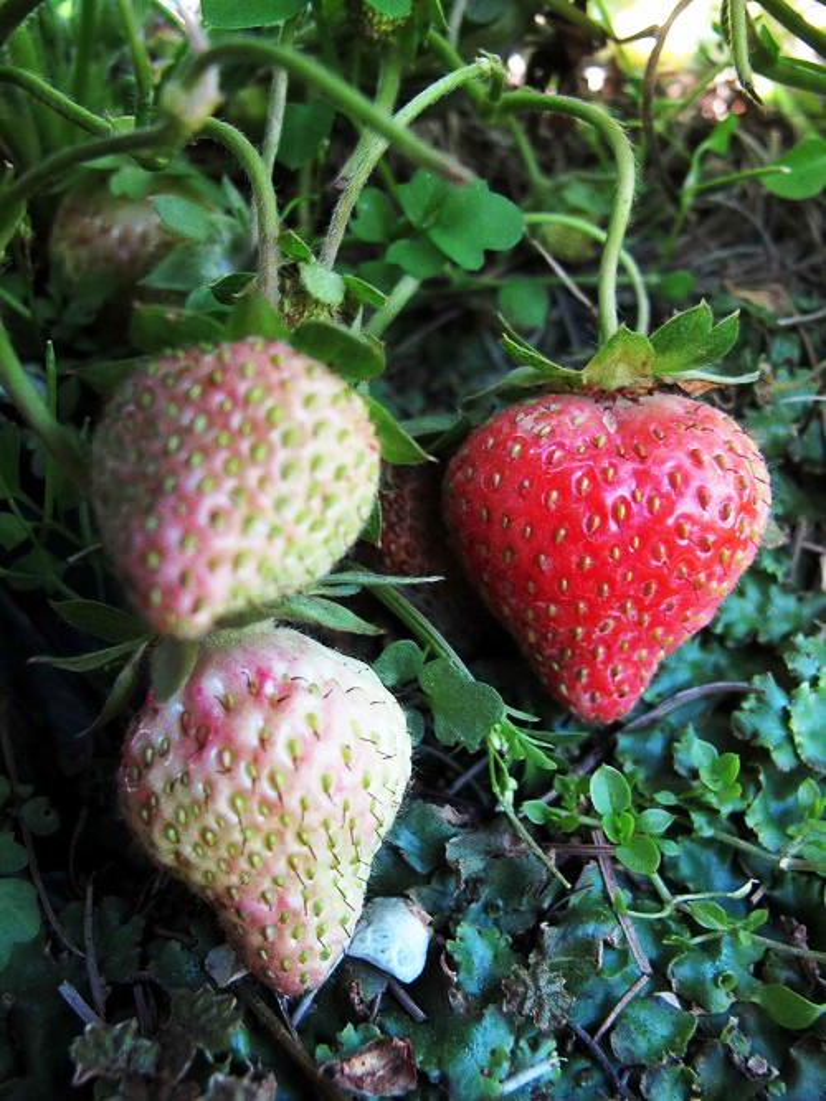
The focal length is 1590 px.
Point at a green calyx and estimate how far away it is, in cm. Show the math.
Pixel: (638, 359)
Edge pixels: (486, 392), (734, 342)
Size in pixels = √((734 - 486)² + (392 - 342)²) = 253 px
Real size ≈ 2.6 cm
Depth = focal length · real size / size in pixels = 1590 · 2.6 / 253 = 16.3 cm
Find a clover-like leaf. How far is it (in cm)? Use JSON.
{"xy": [460, 704], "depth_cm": 15.6}
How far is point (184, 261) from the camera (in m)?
0.18
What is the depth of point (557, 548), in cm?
15.8
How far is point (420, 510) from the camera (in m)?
0.17
